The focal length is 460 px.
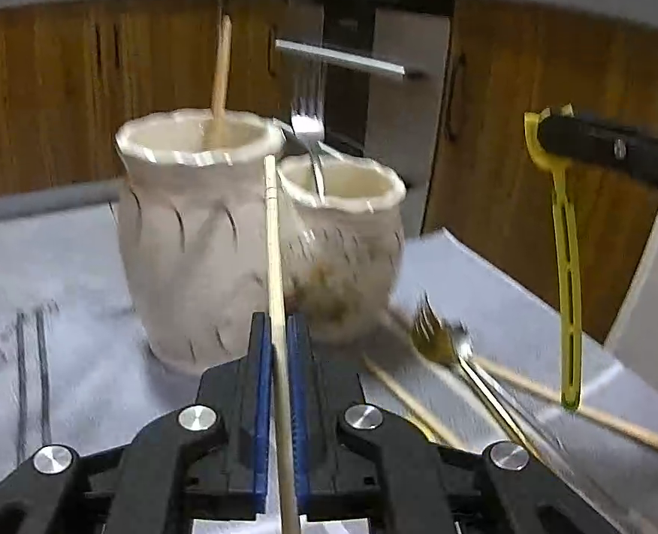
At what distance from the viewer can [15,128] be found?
3.993ft

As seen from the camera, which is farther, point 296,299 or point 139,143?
point 296,299

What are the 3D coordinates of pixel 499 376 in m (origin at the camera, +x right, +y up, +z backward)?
(0.110, -0.071, -0.277)

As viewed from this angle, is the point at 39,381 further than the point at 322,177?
No

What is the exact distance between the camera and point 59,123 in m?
1.304

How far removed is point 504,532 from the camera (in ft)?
0.200

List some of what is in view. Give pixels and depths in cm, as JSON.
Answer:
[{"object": "gold fork", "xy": [438, 347], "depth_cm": 28.8}, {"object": "wooden chopstick", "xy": [275, 250], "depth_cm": 15.8}, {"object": "metal fork", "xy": [309, 131], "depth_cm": 30.1}, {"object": "grey cloth", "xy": [101, 385], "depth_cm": 23.6}, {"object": "shorter jar", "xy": [345, 250], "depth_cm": 25.5}, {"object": "taller jar", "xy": [198, 243], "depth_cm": 20.4}]

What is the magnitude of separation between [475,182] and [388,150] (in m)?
0.226

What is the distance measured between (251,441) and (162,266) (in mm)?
147

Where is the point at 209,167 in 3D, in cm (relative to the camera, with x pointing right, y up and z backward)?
(-5.1, 4.3, -19.0)

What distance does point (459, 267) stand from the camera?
0.393 meters

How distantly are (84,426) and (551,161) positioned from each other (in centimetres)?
25.8

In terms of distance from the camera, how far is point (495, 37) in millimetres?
599

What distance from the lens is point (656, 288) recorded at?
1.296 ft

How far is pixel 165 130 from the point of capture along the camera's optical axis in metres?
0.237

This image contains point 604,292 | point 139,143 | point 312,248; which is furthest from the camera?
point 604,292

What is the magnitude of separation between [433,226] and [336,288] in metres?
0.604

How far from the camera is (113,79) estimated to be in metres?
1.333
